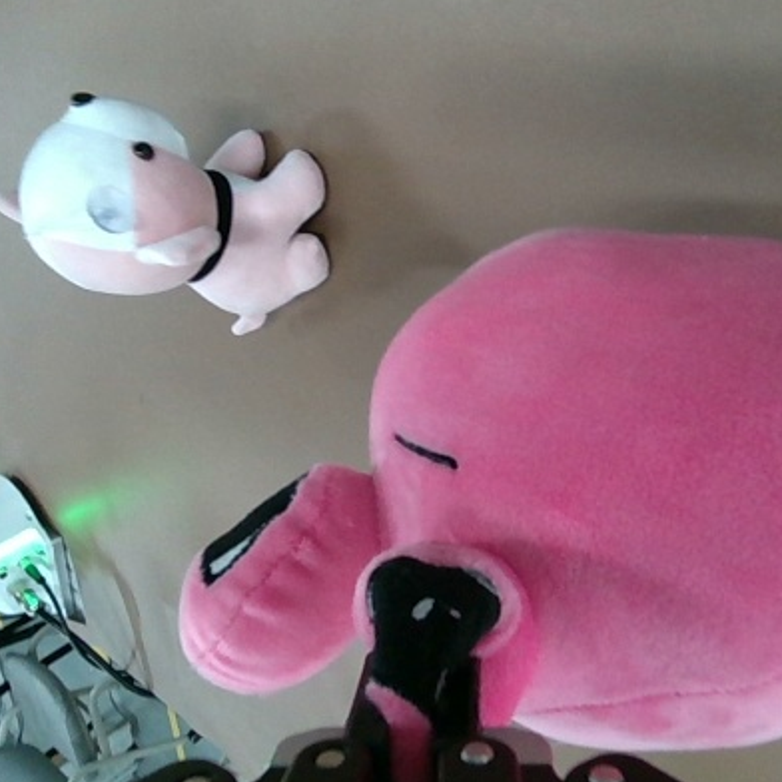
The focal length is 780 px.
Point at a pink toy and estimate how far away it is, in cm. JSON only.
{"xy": [112, 204], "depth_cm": 41.1}
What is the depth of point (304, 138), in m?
0.515
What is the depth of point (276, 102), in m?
0.518
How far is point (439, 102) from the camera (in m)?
0.440
